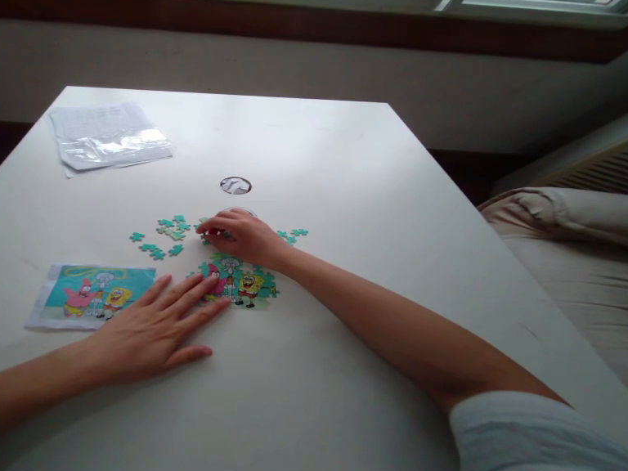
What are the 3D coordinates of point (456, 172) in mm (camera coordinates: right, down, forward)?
(782, -503, 1948)

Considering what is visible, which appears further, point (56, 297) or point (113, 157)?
point (113, 157)

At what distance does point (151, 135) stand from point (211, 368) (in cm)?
57.3

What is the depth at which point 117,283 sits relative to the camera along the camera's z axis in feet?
0.941

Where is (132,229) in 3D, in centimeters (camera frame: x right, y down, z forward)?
(-27.3, -1.1, 33.5)

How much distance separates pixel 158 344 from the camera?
0.247 metres

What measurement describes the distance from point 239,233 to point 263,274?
0.312 ft

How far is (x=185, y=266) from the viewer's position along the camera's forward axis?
338 mm

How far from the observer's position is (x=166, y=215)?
0.372 m

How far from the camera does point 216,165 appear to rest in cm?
47.8

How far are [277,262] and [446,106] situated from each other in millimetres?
1911

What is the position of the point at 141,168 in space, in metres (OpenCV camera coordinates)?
(-0.315, -0.174, 0.408)

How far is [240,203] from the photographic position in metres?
0.450

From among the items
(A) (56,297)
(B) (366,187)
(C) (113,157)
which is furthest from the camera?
(B) (366,187)

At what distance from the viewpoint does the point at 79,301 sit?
0.832ft

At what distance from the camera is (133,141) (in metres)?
0.431

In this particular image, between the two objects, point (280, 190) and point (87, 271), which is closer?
point (87, 271)

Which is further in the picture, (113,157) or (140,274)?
(113,157)

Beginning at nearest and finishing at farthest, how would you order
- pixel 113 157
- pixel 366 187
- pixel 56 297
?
pixel 56 297 < pixel 113 157 < pixel 366 187

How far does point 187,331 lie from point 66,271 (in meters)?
0.204

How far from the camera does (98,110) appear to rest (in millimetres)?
458

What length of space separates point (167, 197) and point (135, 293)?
22.2 cm

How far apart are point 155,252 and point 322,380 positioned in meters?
0.293
